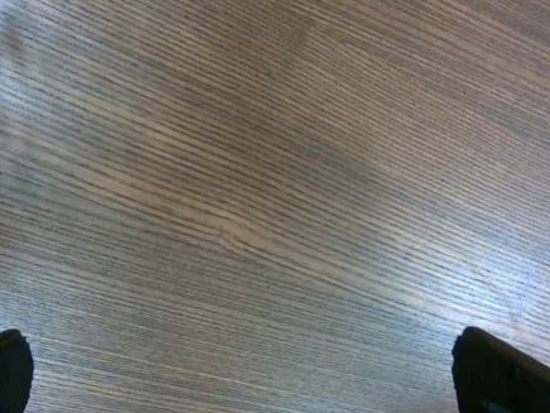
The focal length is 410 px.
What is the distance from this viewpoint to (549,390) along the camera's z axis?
0.233 feet

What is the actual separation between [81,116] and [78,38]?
0.029 m

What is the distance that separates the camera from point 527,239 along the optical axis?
215 millimetres

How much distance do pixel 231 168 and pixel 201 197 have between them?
0.017 m

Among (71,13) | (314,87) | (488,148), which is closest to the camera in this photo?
(71,13)

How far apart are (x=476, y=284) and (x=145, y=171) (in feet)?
0.552

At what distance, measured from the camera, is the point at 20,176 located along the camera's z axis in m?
0.149

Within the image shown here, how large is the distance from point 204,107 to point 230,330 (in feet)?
0.316

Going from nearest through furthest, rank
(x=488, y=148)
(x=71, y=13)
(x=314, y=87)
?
(x=71, y=13)
(x=314, y=87)
(x=488, y=148)

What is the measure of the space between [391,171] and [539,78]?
0.086 m

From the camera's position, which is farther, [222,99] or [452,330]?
[452,330]

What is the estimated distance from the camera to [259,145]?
17.2cm

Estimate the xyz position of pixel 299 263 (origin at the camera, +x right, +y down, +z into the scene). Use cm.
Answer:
(1.1, 2.5, 18.4)

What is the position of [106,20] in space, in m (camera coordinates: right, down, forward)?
(-0.064, -0.070, 0.150)

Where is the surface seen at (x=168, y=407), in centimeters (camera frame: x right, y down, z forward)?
(-4.8, 8.9, 17.8)

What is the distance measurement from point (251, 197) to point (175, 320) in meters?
0.062

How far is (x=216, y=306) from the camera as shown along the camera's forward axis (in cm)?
17.7

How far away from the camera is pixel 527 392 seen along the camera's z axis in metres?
0.073

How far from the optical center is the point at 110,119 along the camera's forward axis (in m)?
0.155

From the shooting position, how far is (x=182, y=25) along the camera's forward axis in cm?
15.7

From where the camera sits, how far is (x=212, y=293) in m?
0.176

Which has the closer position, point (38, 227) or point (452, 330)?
point (38, 227)
